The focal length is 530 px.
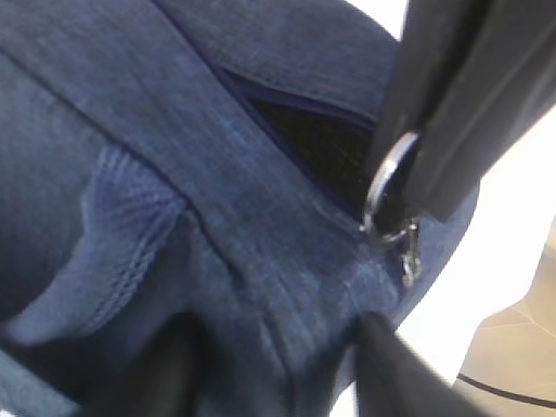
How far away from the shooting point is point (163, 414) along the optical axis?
0.088 meters

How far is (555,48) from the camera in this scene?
0.077 m

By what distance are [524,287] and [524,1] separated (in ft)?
1.197

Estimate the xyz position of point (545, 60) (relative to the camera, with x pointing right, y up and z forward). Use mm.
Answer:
(38, 21, 78)

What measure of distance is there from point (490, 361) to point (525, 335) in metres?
0.145

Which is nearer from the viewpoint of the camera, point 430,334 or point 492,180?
point 430,334

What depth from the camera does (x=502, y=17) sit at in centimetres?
7.7

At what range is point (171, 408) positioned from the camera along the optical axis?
0.307 ft

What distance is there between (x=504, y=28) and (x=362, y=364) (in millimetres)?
66

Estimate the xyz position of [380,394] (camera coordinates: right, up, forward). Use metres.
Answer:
(0.018, -0.033, 0.096)

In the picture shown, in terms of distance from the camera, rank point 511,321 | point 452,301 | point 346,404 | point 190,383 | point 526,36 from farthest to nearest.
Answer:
point 511,321 > point 452,301 > point 346,404 > point 190,383 > point 526,36

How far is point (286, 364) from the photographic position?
0.336 ft

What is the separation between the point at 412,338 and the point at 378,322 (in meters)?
0.244

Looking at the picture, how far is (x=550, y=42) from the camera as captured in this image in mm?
76

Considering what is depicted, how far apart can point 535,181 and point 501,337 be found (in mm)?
979

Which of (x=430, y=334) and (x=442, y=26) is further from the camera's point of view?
(x=430, y=334)

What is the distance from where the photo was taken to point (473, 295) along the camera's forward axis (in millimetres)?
375

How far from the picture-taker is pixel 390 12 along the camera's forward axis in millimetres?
528

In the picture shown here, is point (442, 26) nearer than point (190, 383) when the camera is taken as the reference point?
Yes

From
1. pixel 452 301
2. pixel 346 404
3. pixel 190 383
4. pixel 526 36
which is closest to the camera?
pixel 526 36

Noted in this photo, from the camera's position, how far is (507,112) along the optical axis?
0.084 m

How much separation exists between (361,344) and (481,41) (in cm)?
6.1

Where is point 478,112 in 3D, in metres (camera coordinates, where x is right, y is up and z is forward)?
(0.031, 0.015, 0.085)
